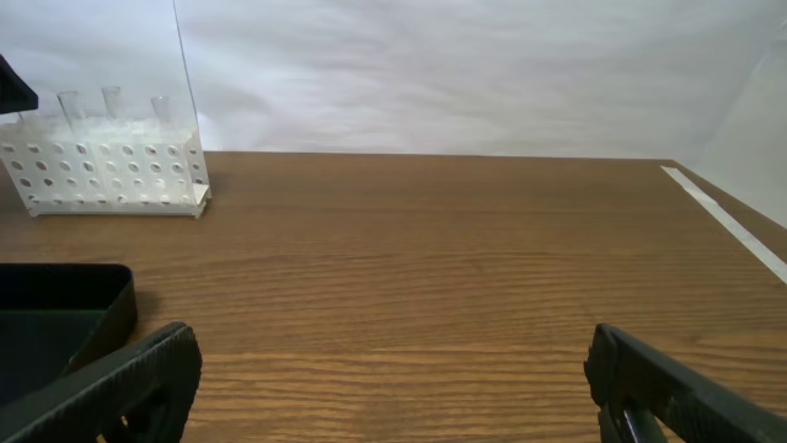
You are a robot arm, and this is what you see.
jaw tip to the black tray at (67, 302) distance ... 33 cm
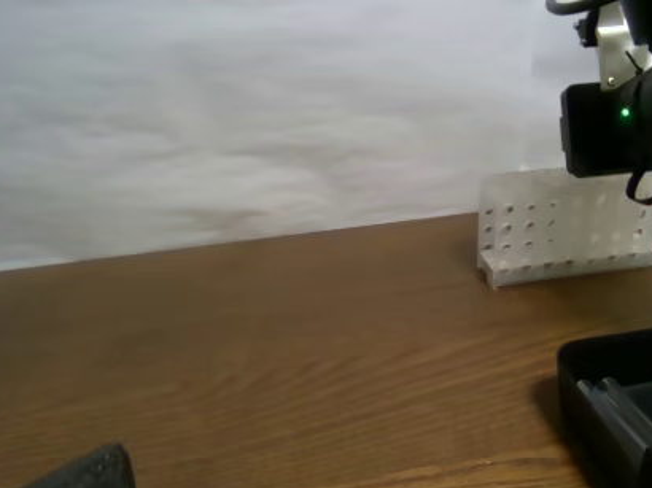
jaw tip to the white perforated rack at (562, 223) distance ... 42 cm
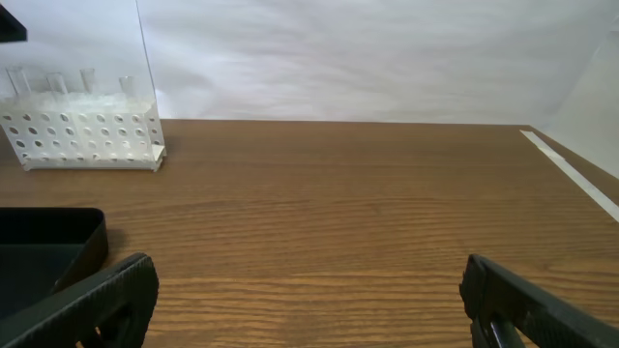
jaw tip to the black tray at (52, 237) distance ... 33 cm
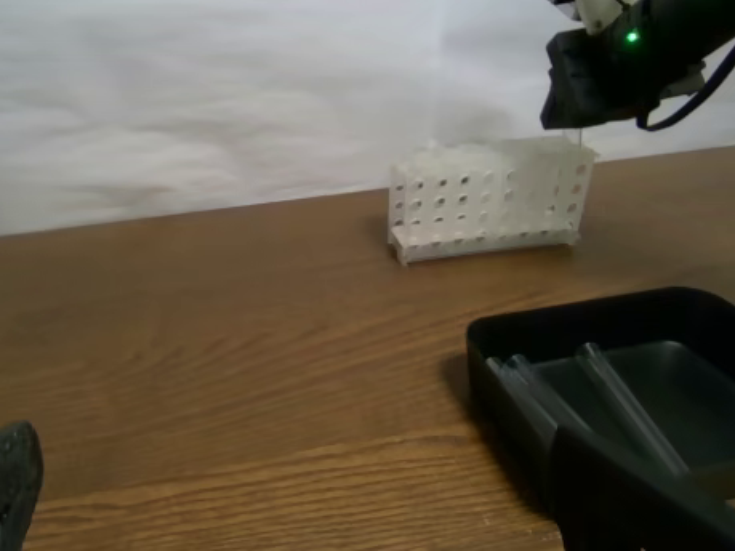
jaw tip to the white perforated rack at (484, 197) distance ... 43 cm
